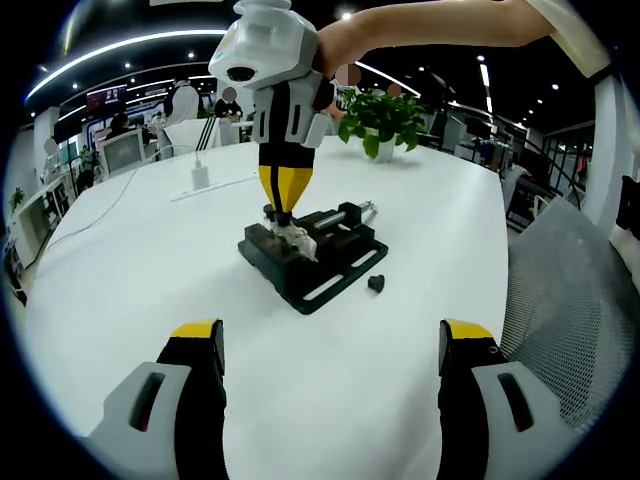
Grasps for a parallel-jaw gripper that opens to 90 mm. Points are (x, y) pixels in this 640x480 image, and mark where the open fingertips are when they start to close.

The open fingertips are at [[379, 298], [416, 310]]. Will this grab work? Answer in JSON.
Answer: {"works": false, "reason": "misses"}

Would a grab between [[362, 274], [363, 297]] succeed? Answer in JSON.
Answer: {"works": false, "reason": "slips"}

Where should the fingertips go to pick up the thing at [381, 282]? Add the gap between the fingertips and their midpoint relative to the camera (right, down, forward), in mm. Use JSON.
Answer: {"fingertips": [[358, 283], [390, 285]], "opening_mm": 36, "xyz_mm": [51, 55, 215]}

